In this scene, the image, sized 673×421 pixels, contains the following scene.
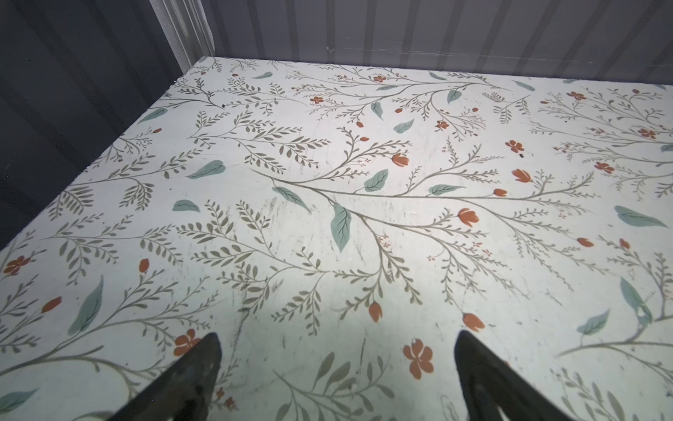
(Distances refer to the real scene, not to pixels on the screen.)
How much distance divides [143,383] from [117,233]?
105 millimetres

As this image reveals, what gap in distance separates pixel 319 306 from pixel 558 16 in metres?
0.444

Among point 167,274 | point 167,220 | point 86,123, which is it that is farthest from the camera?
point 86,123

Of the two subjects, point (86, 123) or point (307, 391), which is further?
point (86, 123)

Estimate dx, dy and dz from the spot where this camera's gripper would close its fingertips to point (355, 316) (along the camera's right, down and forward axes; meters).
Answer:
(0.012, 0.008, 0.047)

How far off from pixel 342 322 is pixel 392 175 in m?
0.122

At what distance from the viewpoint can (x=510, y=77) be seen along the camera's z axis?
0.312 meters

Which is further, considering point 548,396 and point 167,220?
point 167,220

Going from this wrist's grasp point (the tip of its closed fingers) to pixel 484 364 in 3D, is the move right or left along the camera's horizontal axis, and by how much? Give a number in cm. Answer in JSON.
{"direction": "right", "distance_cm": 4.8}

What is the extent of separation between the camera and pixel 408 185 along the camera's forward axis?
0.664 feet

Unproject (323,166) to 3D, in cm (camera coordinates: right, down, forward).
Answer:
(-1.2, -3.7, 21.5)

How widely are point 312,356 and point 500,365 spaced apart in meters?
0.090

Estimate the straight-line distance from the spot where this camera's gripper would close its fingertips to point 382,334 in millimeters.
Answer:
52

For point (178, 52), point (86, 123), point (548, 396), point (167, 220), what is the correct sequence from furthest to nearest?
point (178, 52), point (86, 123), point (167, 220), point (548, 396)

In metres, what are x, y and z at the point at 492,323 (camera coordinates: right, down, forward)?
(0.092, 0.062, 0.139)

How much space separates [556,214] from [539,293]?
0.073 metres

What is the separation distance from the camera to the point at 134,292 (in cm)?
14.9

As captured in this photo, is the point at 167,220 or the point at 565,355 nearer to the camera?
the point at 565,355

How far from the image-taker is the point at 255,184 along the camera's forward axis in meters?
0.202

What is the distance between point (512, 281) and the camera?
154 mm

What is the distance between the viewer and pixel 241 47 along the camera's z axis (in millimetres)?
381

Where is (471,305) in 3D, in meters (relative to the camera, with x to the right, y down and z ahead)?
(0.083, 0.054, 0.145)

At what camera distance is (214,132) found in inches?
9.57

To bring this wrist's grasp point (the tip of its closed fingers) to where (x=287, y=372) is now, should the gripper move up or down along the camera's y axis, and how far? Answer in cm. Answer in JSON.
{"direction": "down", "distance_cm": 2.9}

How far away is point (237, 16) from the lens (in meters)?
0.350

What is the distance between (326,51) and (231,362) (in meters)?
0.396

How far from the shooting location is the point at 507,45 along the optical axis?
0.334m
